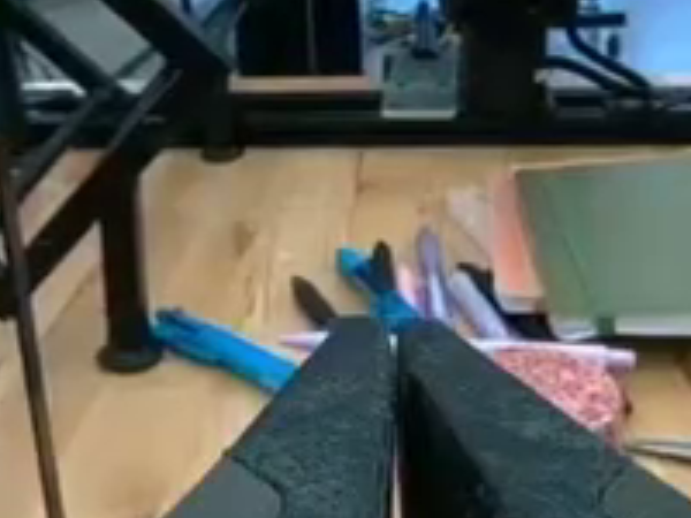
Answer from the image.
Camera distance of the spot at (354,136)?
74.1 cm
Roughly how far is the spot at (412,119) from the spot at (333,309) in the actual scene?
25.9 cm
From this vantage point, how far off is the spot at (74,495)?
39.7 cm
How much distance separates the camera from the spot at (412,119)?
74.0 cm
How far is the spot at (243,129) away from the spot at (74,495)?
39.6 cm
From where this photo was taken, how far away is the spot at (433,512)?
8.8 cm
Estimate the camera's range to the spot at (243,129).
75.3 cm
